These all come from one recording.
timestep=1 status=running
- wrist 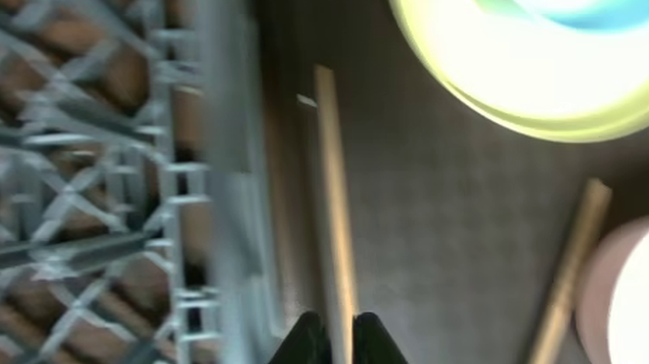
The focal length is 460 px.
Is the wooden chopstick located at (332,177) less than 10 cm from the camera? Nope.
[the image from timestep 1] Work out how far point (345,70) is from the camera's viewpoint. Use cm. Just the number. 24.3
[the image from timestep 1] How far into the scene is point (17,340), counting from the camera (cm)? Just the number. 22.9
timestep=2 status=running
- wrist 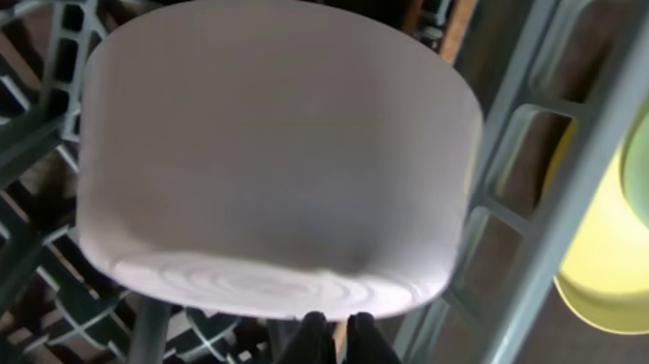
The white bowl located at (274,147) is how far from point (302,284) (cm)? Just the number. 3.4
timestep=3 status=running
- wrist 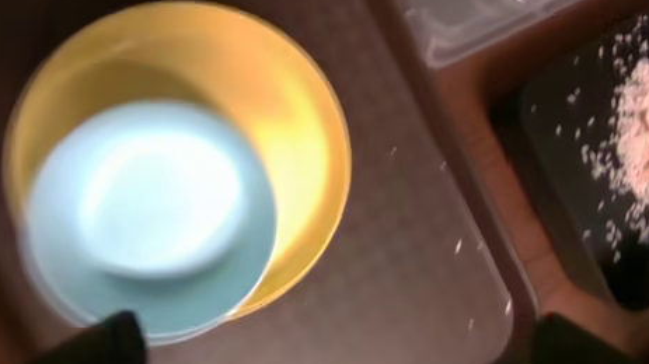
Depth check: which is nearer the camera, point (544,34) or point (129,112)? point (129,112)
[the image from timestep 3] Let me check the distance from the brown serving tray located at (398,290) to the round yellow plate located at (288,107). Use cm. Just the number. 14.3
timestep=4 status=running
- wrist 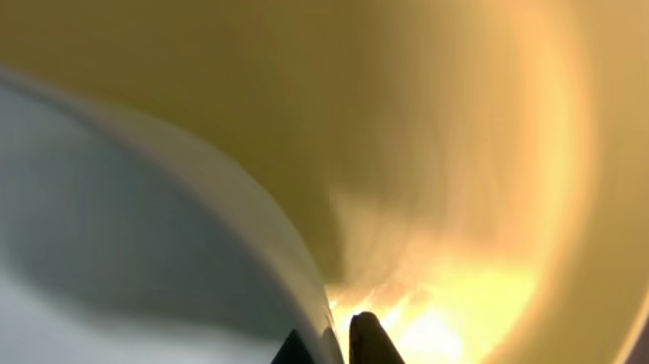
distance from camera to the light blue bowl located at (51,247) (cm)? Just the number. 10.3
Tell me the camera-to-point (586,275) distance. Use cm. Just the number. 10.7
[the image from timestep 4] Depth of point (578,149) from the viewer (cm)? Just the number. 10.7
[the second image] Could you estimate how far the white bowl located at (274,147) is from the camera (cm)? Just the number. 9.5
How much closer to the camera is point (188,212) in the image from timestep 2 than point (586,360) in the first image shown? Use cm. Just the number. 15.1
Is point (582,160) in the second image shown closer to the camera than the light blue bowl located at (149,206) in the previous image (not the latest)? Yep.
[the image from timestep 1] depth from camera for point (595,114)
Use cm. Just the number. 24.6
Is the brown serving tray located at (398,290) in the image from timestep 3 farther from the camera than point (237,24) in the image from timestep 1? Yep.
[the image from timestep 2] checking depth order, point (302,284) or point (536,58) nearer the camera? point (302,284)
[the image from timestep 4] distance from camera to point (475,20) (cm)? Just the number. 9.9
